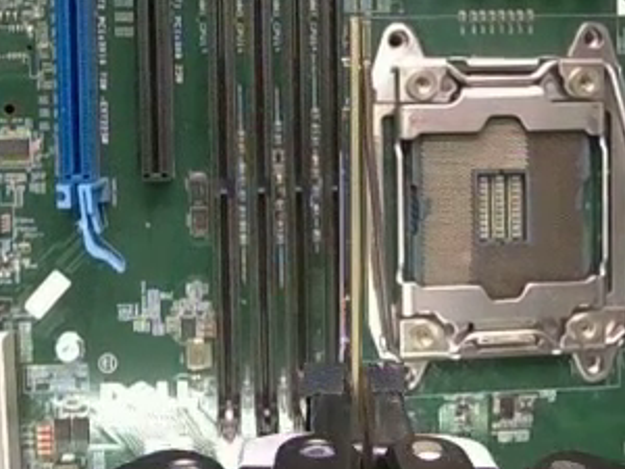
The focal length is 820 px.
Locate the open CPU socket with one point. Write "n/a" for anything that's not in the picture.
column 496, row 192
